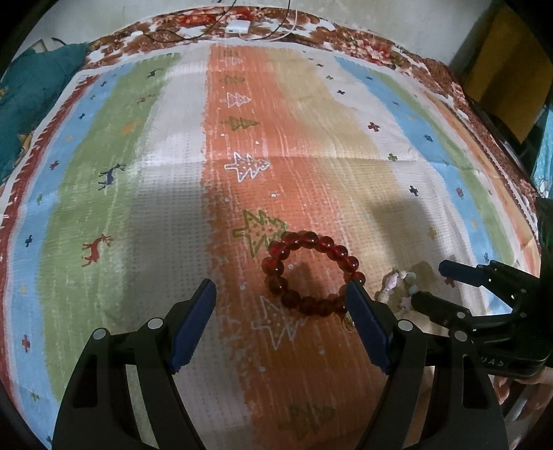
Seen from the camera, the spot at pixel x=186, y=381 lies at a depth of 0.100 metres.
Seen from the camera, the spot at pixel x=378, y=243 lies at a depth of 0.177 metres.
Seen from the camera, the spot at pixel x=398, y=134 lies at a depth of 0.278 metres.
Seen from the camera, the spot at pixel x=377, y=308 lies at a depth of 0.083 metres.
